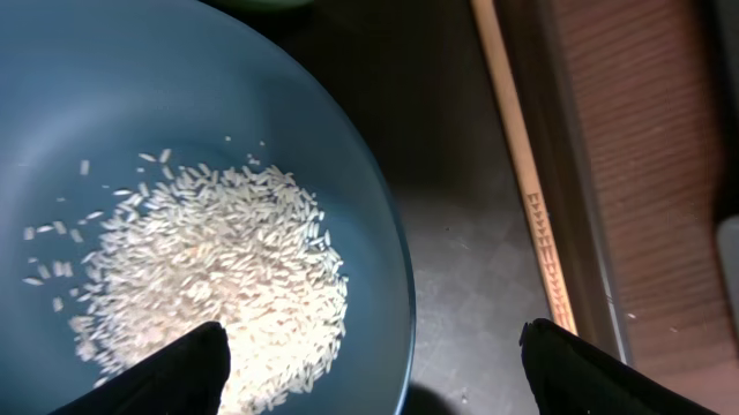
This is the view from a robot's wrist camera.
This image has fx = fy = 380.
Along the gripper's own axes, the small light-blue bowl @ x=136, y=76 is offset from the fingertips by 8.7 centimetres to the left, 5.5 centimetres up and 7.5 centimetres forward.
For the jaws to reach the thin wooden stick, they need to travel 5.8 centimetres to the right, 3.2 centimetres up and 7.6 centimetres forward.
